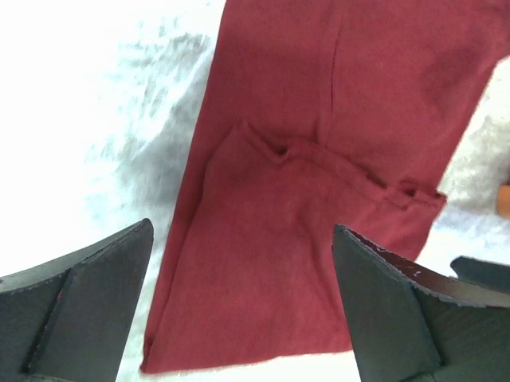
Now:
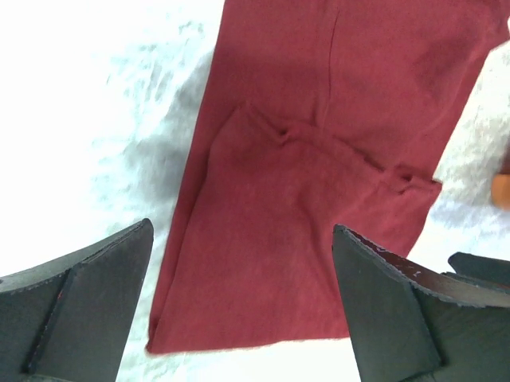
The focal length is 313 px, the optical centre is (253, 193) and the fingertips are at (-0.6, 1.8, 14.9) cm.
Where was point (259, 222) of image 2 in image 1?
[258, 239]
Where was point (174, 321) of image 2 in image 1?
[170, 338]
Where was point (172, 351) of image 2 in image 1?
[167, 370]
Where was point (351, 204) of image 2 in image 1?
[352, 220]
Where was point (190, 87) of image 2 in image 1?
[186, 103]
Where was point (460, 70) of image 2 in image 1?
[467, 84]
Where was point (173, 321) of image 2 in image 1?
[168, 338]
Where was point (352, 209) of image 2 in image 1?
[354, 225]
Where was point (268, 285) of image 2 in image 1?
[267, 302]
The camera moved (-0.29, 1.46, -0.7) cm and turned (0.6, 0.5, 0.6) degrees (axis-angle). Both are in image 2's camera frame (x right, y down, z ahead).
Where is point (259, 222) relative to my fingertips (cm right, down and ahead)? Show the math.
Match in image 1: (258, 239)
Lens distortion: small
With the camera's turn undone = (258, 239) rotated by (-0.6, -0.5, -0.6) degrees = (256, 242)
Disparity in y = 242 - 222 = 20 px
Pixels from centre = 242 - 193 = 49 px
Depth = (focal length * move down - pixels from centre * move ahead) / disparity = (313 * 1.46 - 49 * (-0.7)) / 20 = (456.98 - (-34.3)) / 20 = 491.28 / 20 = 24.6 cm
Right of the camera = (x - centre x) * depth / focal length = (259 - 253) * 24.6 / 313 = 0.5 cm
Down from the camera = (y - centre y) * depth / focal length = (222 - 193) * 24.6 / 313 = 2.3 cm
From the fingertips = (right, down, depth) - fingertips = (0.5, 2.3, 24.6) - (-0.6, 1.8, 14.9) = (1.1, 0.5, 9.7) cm
Would the fingertips close on that exact spot? no
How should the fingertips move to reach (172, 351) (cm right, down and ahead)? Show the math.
Match in image 1: (167, 370)
Lens distortion: small
With the camera's turn undone = (167, 370) rotated by (-0.6, -0.5, -0.6) degrees = (165, 376)
Disparity in y = 376 - 351 = 25 px
Pixels from centre = 376 - 193 = 183 px
Depth = (focal length * move down - pixels from centre * move ahead) / disparity = (313 * 1.46 - 183 * (-0.7)) / 25 = (456.98 - (-128.1)) / 25 = 585.08 / 25 = 23.4 cm
Right of the camera ≈ -6.1 cm
Down from the camera ≈ 12.0 cm
From the fingertips = (right, down, depth) - fingertips = (-6.1, 12.0, 23.4) - (-0.6, 1.8, 14.9) = (-5.5, 10.2, 8.5) cm
Would the fingertips close on that exact spot? no
